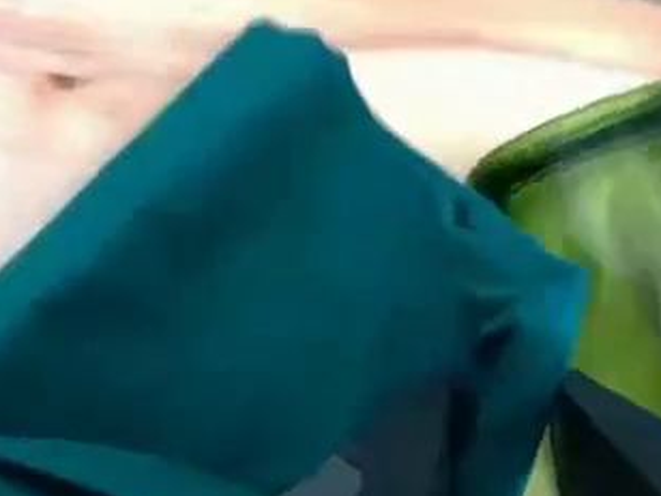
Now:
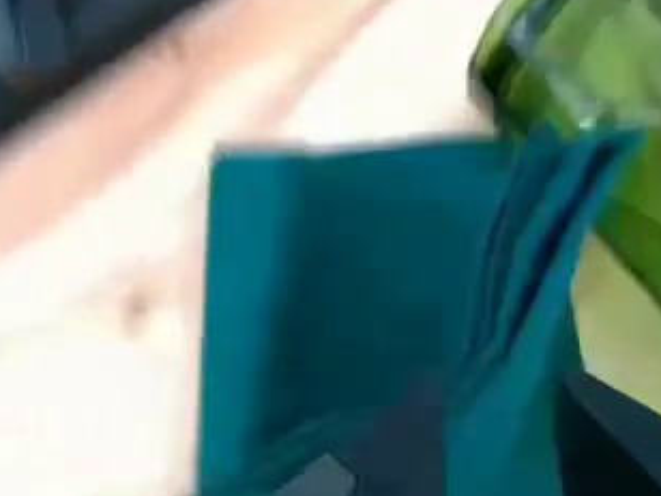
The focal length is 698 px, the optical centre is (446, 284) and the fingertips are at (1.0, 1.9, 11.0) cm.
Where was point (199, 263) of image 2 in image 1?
[166, 95]
